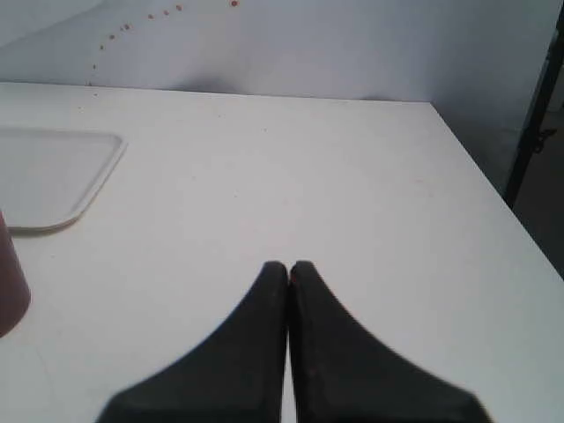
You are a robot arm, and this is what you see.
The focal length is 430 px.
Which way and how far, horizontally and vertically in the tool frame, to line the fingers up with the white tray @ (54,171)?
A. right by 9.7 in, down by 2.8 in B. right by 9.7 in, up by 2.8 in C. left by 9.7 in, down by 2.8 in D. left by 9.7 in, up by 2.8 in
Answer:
C. left by 9.7 in, down by 2.8 in
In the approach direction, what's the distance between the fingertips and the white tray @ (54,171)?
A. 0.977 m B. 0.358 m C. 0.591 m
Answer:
B. 0.358 m
